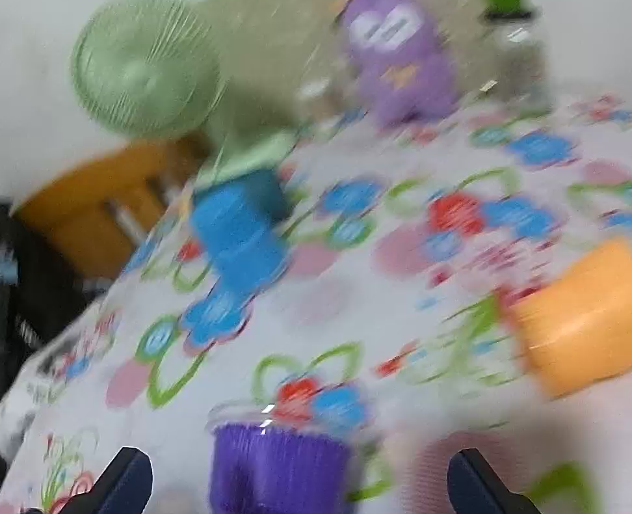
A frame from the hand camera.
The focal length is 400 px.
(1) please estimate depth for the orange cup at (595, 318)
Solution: around 15.0 cm
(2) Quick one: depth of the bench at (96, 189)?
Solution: around 80.4 cm
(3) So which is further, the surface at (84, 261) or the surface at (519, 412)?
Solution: the surface at (84, 261)
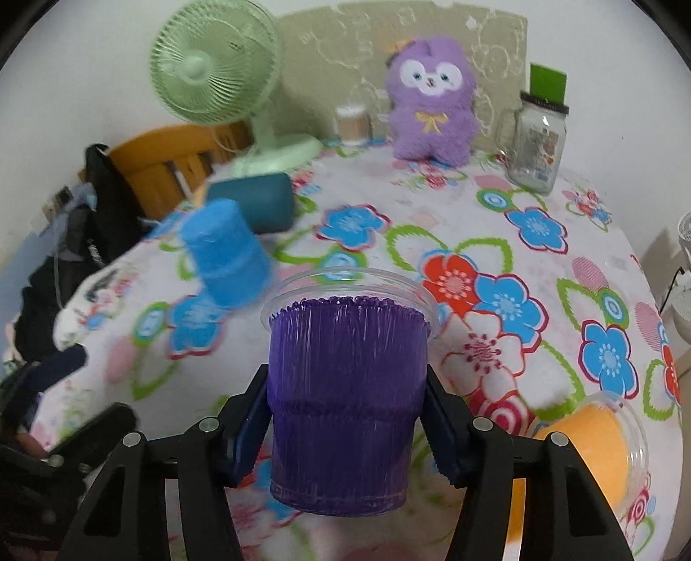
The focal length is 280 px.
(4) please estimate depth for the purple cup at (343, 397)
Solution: around 7.9 cm
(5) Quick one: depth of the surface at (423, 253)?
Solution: around 25.1 cm
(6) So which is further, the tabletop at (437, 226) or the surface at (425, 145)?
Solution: the surface at (425, 145)
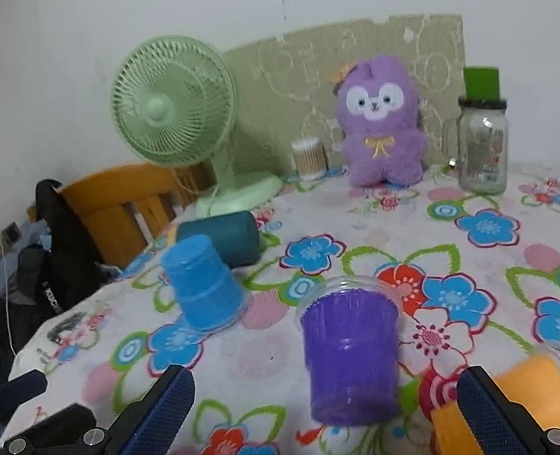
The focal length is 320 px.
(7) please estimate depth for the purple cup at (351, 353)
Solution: around 16.7 cm
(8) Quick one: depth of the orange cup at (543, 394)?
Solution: around 9.2 cm
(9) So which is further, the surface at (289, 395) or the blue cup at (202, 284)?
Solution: the blue cup at (202, 284)
